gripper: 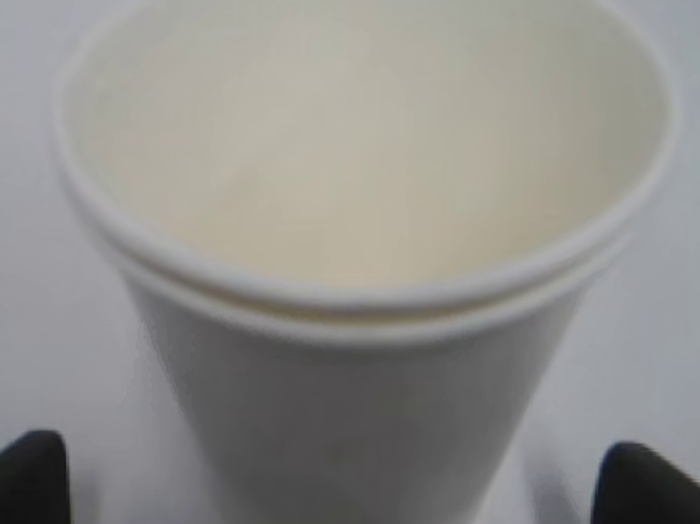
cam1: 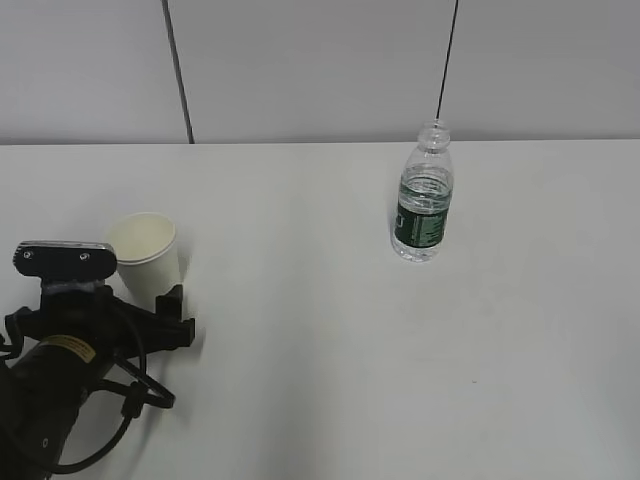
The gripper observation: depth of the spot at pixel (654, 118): 22 centimetres
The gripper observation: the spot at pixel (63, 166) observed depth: 20 centimetres
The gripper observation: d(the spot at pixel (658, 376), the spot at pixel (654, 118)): 9 centimetres
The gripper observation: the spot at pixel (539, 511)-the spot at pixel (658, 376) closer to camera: the spot at pixel (539, 511)
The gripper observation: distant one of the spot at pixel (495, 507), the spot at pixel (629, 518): the spot at pixel (495, 507)
